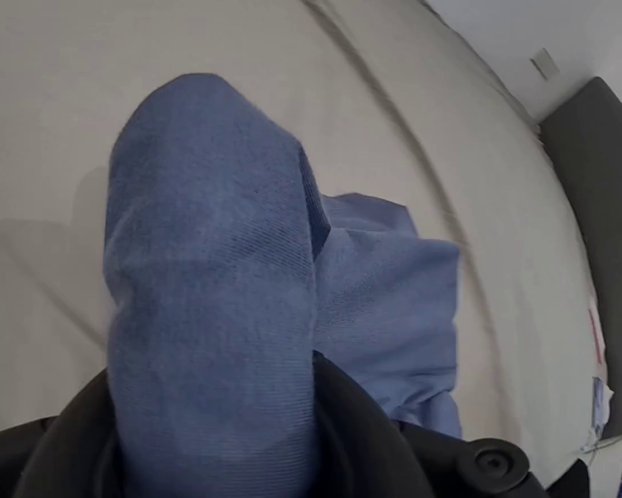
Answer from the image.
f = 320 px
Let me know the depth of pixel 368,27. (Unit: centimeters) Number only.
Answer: 43.7
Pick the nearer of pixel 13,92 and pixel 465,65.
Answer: pixel 13,92
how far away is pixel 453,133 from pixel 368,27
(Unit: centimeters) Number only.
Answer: 21.3
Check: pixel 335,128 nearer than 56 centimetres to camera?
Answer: Yes.
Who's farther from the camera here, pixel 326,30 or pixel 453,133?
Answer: pixel 453,133
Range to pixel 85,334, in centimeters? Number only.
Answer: 11.0
